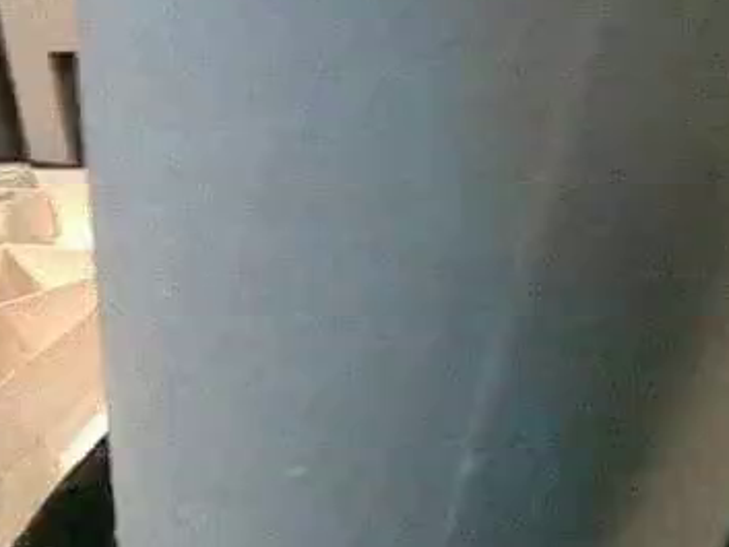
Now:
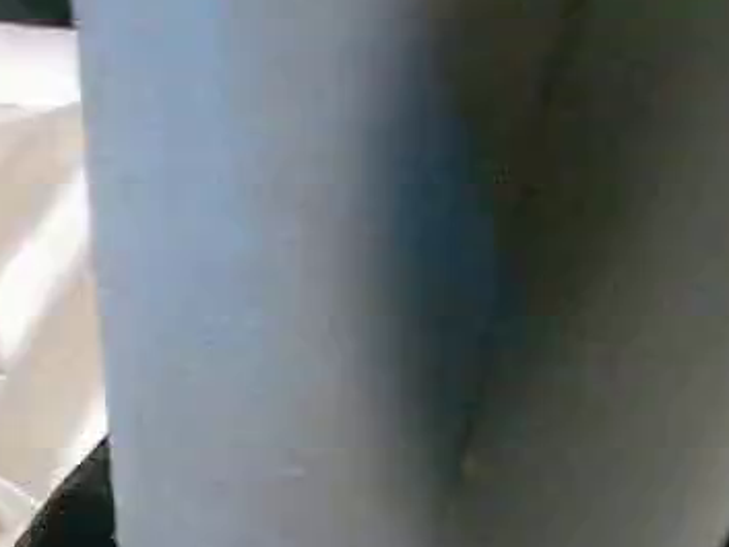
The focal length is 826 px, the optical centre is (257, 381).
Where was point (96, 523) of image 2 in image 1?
on the gripper
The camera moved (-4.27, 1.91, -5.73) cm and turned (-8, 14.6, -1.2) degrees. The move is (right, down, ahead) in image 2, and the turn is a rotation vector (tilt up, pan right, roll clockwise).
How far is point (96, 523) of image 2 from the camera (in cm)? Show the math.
Same point in image 1: it moves with the camera, so can't triangulate
Depth ≈ 8.1 cm
